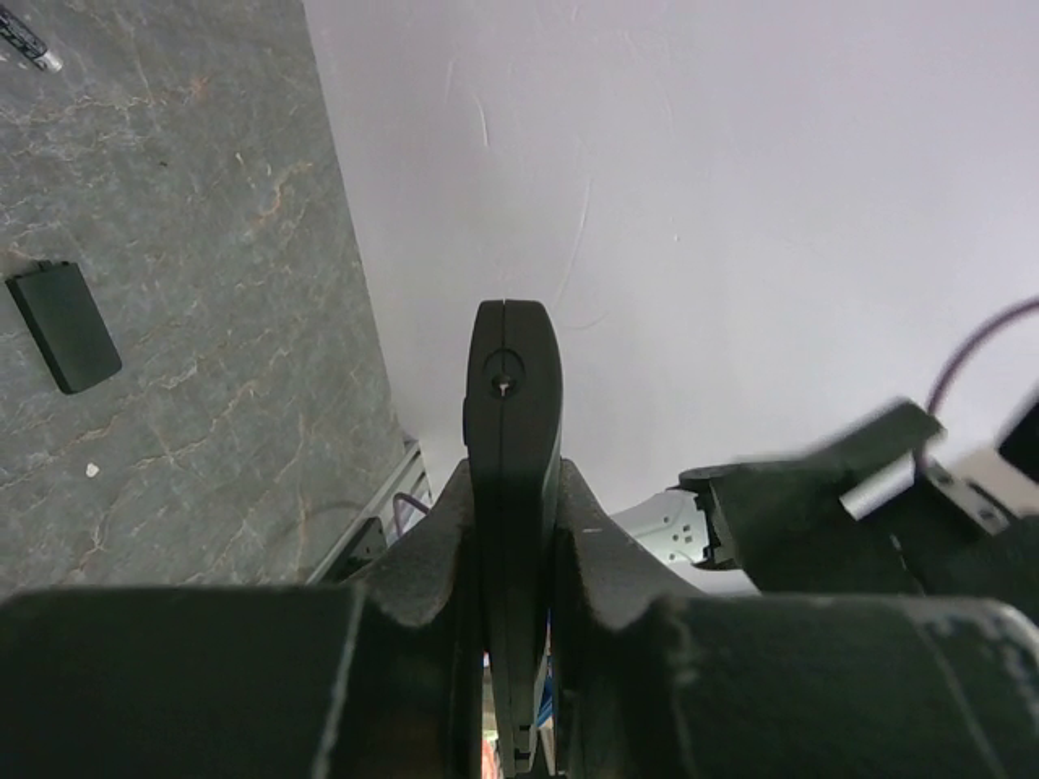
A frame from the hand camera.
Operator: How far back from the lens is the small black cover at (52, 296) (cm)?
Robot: 28.9 centimeters
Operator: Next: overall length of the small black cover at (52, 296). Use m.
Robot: 0.057 meters
